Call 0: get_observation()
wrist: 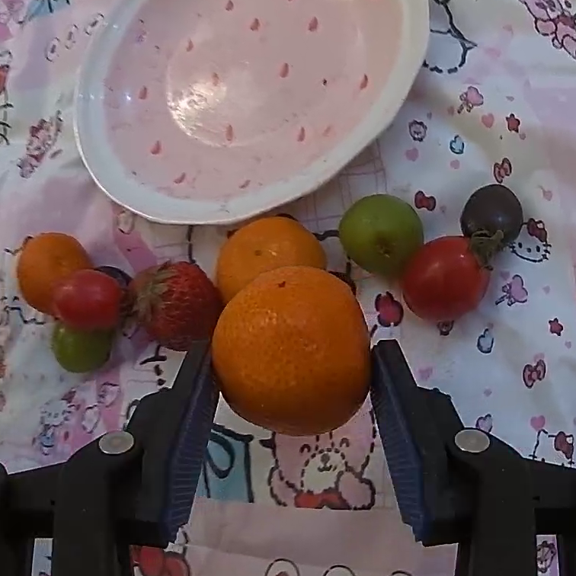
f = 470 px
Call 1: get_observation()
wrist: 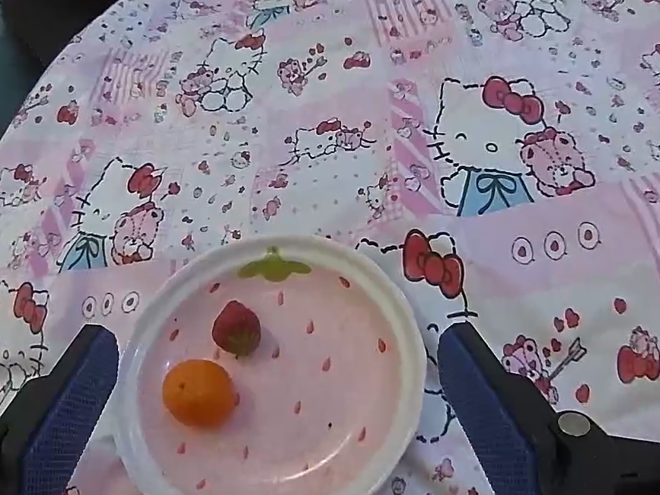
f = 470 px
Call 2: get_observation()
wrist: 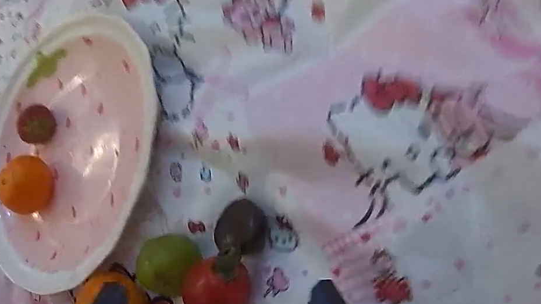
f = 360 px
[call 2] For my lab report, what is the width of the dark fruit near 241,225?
Best guess: 0.9 inches.
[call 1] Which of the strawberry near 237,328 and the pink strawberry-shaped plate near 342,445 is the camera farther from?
Looks like the strawberry.
